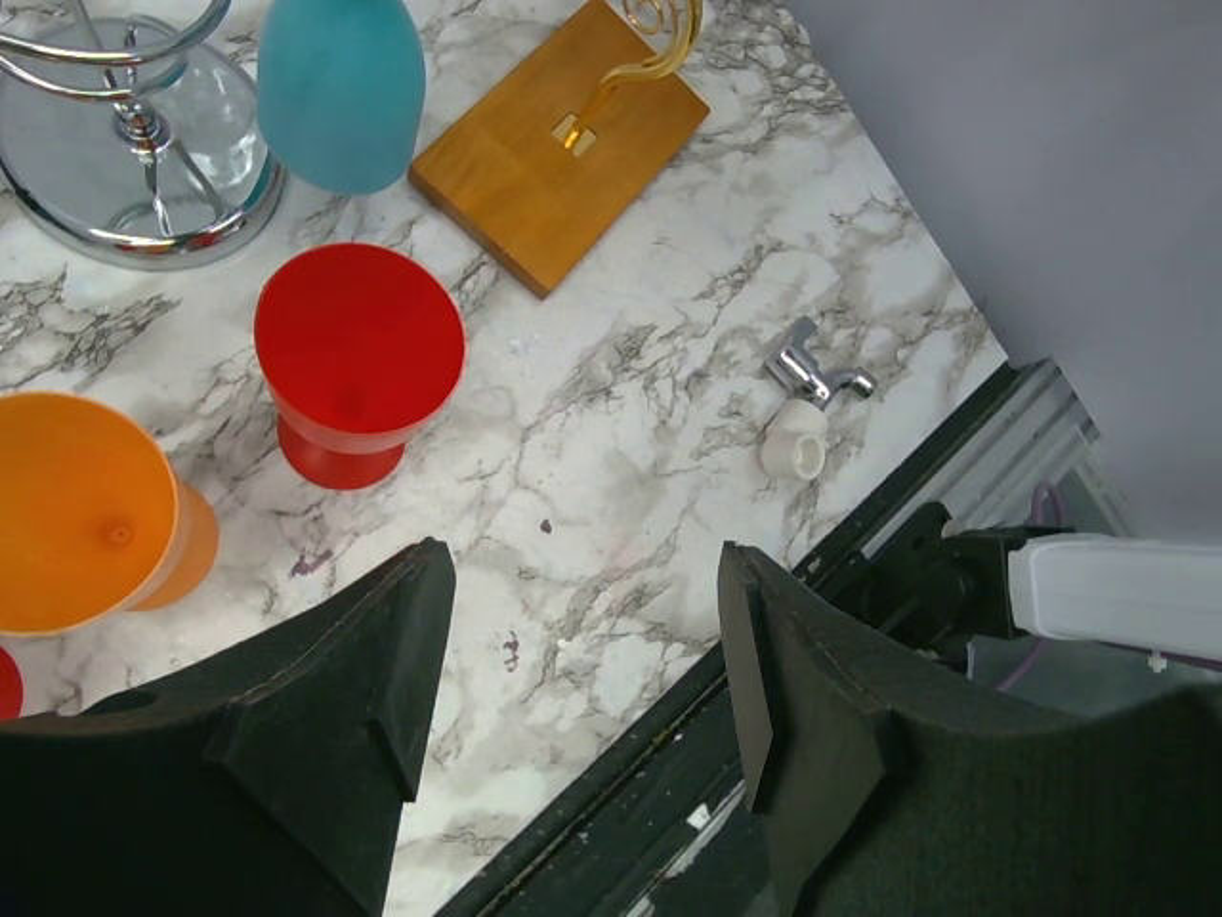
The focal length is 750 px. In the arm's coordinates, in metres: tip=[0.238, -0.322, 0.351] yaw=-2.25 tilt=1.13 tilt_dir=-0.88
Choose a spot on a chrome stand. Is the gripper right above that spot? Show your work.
Chrome stand: pixel (155, 176)
Where the gripper would land: (394, 607)
Offset right in the image ≈ -0.150 m
Offset up in the image ≈ 0.238 m
Image right, in the arm's axes = (cos(yaw), sin(yaw)) = (cos(-2.25), sin(-2.25)) = (-0.628, -0.778)
Image up, in the arm's axes = (-sin(yaw), cos(yaw)) = (0.778, -0.628)
Move = offset right * image right + offset up * image up = -0.150 * (-0.628, -0.778) + 0.238 * (0.778, -0.628) = (0.279, -0.033) m
Target = tip + move = (0.238, -0.322) + (0.279, -0.033) = (0.517, -0.355) m
Length of the move = sqrt(0.279^2 + (-0.033)^2) = 0.281 m
Lined up (within 0.02 m)? 0.281 >= 0.02, so no
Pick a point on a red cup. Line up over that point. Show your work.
Red cup: pixel (358, 333)
Where the gripper would land: (394, 607)
Offset right in the image ≈ -0.039 m
Offset up in the image ≈ 0.110 m
Image right, in the arm's axes = (cos(yaw), sin(yaw)) = (cos(-2.25), sin(-2.25)) = (-0.628, -0.778)
Image up, in the arm's axes = (-sin(yaw), cos(yaw)) = (0.778, -0.628)
Move = offset right * image right + offset up * image up = -0.039 * (-0.628, -0.778) + 0.110 * (0.778, -0.628) = (0.110, -0.039) m
Target = tip + move = (0.238, -0.322) + (0.110, -0.039) = (0.348, -0.361) m
Length of the move = sqrt(0.110^2 + (-0.039)^2) = 0.117 m
Lined up to begin with (within 0.02 m)? 0.117 >= 0.02, so no
